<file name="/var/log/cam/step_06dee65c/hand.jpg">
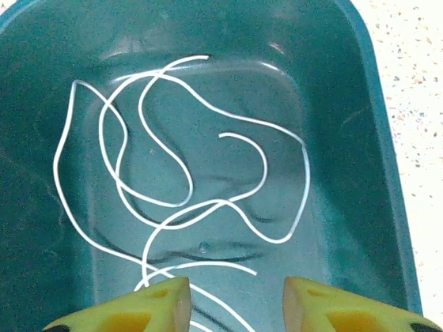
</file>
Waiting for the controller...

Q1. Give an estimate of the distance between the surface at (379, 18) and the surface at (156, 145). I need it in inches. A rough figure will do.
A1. 6

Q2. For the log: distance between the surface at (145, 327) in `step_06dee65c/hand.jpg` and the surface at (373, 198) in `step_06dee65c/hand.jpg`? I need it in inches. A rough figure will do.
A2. 4

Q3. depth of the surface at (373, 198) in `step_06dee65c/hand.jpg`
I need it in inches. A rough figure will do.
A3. 5

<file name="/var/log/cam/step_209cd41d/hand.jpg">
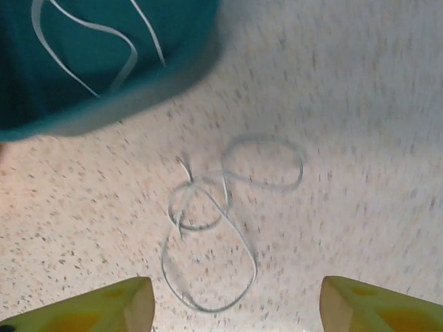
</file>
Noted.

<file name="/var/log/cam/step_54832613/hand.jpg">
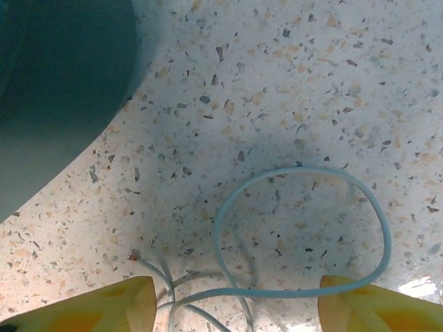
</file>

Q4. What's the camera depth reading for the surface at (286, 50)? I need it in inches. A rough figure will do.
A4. 4

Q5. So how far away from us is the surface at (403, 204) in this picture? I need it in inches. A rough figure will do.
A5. 4

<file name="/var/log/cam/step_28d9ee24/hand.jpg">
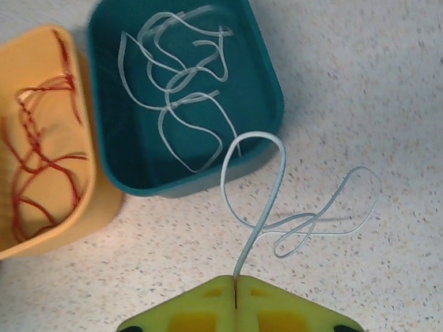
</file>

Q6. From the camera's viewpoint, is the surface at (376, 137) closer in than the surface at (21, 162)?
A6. yes

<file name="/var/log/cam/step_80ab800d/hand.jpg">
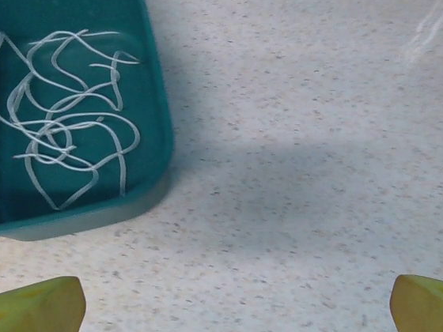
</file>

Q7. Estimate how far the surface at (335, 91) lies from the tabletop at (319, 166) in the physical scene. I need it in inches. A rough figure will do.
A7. 4

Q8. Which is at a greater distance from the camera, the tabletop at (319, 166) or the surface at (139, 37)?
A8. surface at (139, 37)

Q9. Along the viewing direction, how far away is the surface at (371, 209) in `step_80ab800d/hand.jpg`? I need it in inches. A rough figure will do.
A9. 10

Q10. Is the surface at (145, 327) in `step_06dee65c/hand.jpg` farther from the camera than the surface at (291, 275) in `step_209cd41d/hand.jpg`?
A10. no

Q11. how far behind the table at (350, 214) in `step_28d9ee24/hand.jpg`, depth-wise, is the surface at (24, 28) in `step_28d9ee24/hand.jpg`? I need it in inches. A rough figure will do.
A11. 8

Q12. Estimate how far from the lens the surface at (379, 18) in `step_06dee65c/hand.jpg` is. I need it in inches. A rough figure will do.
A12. 8

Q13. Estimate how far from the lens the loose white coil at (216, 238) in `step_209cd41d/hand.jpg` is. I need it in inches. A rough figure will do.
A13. 8

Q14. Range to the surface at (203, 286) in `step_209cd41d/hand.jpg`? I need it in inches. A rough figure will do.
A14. 8

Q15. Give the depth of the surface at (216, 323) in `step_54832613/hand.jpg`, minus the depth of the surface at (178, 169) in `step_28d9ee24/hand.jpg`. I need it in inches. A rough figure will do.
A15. -8

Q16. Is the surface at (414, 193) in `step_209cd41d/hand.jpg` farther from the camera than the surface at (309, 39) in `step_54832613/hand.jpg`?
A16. yes

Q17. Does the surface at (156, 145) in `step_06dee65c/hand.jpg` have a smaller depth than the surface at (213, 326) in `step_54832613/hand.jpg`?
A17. no

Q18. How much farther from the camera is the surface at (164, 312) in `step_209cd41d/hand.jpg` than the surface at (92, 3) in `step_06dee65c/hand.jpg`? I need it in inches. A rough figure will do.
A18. 3

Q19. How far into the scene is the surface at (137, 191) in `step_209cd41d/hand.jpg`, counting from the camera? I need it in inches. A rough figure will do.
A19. 8

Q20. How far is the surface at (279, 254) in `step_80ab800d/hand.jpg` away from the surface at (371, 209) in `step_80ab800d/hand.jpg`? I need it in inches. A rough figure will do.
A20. 4

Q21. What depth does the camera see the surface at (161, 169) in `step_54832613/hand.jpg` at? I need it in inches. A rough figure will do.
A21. 4

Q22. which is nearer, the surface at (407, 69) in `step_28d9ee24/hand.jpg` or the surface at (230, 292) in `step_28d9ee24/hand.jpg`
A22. surface at (230, 292) in `step_28d9ee24/hand.jpg`

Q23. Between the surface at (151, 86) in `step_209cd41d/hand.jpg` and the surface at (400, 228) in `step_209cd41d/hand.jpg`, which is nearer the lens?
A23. surface at (151, 86) in `step_209cd41d/hand.jpg`

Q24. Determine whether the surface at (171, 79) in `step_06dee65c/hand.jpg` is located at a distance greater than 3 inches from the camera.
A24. yes

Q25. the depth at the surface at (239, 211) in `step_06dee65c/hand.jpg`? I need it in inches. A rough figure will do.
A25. 7

